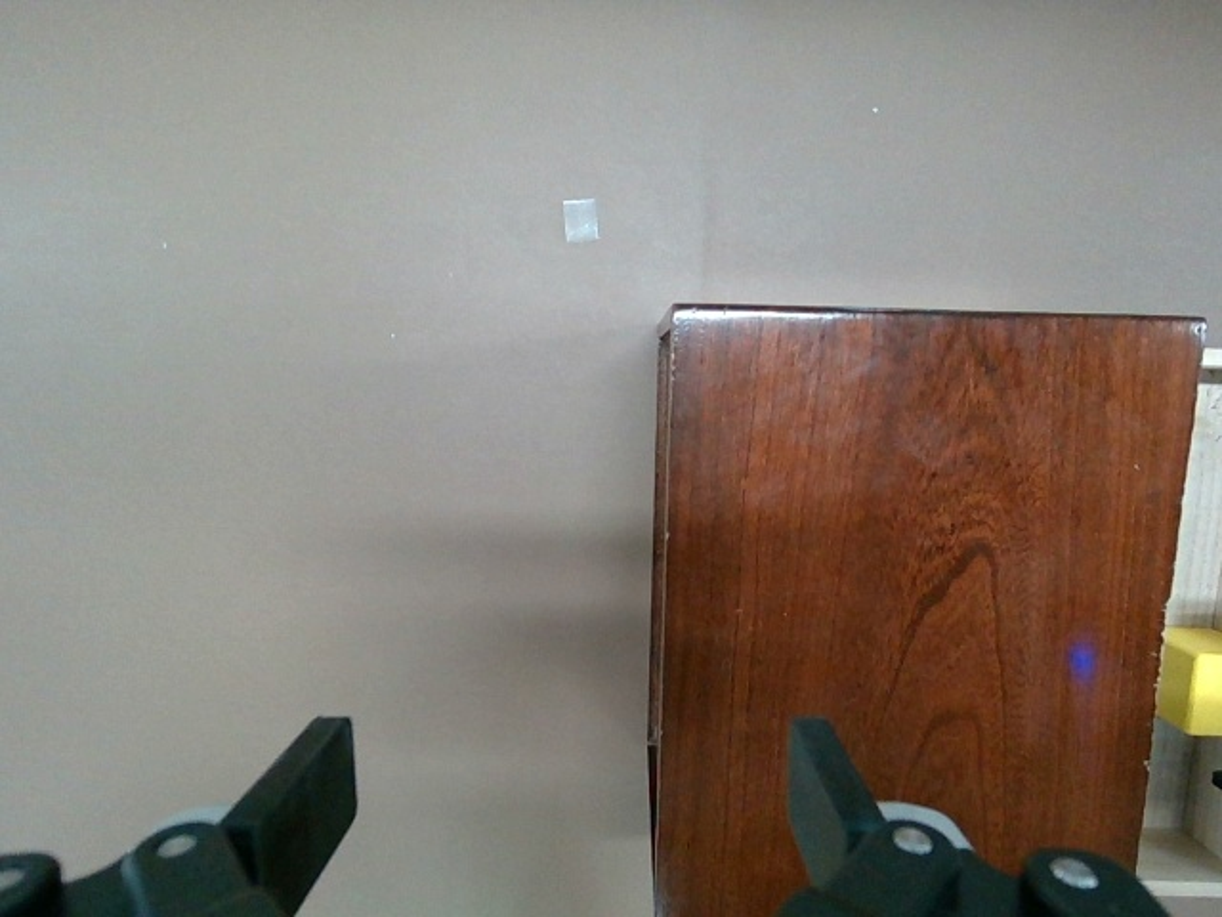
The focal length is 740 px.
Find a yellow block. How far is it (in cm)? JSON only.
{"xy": [1190, 682], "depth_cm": 42.3}
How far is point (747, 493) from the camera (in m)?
0.364
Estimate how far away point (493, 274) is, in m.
0.555
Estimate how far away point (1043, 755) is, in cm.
38.3
